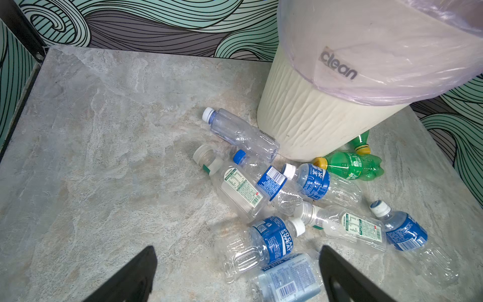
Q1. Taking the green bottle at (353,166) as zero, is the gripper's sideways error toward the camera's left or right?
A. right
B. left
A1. B. left

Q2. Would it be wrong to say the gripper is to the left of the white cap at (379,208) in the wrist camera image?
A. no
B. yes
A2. A. no

